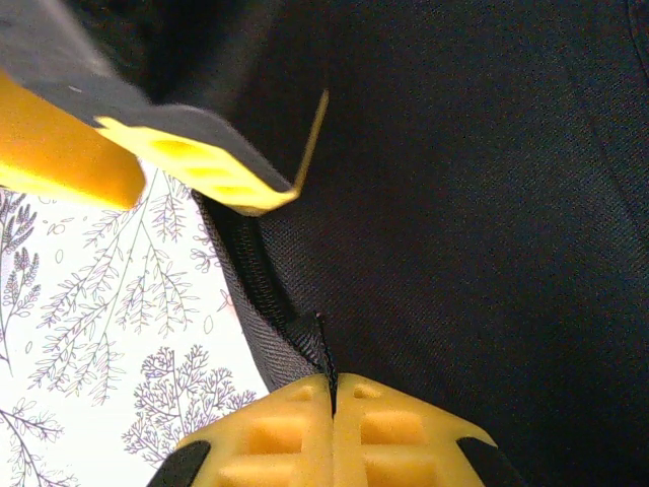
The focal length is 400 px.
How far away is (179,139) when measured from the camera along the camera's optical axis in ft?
0.20

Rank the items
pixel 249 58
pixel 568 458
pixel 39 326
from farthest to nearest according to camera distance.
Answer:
pixel 39 326 > pixel 568 458 > pixel 249 58

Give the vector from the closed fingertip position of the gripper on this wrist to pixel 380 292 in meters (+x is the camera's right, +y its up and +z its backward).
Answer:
(0.023, 0.013, -0.090)

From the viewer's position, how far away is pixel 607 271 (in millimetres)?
186

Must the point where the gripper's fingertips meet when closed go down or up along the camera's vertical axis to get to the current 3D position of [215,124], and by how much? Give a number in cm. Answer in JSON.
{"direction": "up", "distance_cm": 5.3}

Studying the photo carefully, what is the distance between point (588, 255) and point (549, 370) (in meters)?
0.06

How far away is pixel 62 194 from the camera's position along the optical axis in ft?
0.37

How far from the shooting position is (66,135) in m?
0.11

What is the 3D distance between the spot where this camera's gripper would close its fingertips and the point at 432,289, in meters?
0.10

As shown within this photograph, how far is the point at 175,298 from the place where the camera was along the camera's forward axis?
200 mm

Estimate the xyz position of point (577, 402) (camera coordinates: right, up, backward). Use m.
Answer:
(0.110, -0.070, -0.172)

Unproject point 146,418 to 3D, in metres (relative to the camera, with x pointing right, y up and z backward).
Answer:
(-0.081, -0.078, -0.176)

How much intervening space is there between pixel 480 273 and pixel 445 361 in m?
0.05

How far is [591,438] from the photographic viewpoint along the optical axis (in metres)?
0.17

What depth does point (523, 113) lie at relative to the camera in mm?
200

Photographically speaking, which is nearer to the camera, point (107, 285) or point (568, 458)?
point (568, 458)

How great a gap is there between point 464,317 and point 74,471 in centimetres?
18.1

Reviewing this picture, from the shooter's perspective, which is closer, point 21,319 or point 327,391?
point 327,391

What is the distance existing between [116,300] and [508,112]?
22.0 cm

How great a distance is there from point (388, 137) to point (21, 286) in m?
0.20

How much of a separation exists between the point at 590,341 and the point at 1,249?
0.30 metres

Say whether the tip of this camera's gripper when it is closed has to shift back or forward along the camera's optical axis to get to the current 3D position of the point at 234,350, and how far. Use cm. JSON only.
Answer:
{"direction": "forward", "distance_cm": 9.8}

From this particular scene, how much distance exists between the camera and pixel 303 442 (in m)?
0.07

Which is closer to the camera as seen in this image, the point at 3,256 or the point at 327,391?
the point at 327,391

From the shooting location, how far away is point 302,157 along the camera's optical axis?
8.6 centimetres

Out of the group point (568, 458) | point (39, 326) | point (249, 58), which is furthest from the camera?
point (39, 326)

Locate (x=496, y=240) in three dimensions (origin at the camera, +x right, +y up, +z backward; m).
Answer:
(0.083, 0.001, -0.193)
